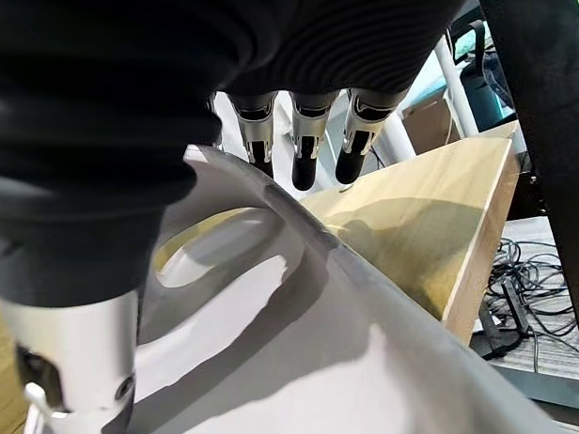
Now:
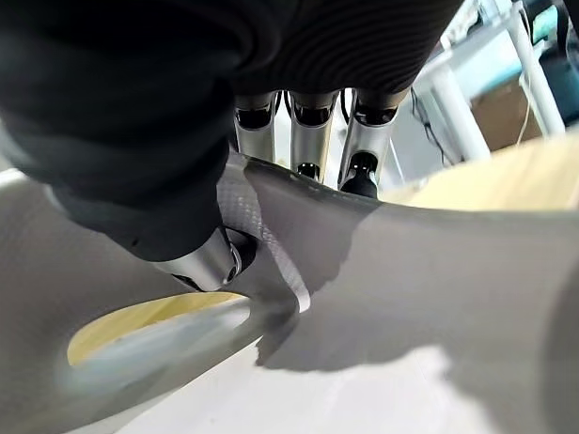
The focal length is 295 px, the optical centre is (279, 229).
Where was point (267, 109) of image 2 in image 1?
on the gripper
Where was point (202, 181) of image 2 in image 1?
on the gripper
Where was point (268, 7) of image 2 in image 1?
on the gripper
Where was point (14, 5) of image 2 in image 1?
on the gripper
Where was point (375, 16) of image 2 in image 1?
on the gripper
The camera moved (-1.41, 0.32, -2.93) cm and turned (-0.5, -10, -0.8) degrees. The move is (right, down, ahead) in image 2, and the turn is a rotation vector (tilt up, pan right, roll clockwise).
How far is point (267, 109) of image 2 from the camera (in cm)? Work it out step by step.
Match in image 1: it moves with the camera, so can't triangulate
Depth by eye: about 11.6 cm
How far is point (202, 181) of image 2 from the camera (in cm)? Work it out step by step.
Match in image 1: it moves with the camera, so can't triangulate
Depth by eye: about 6.6 cm
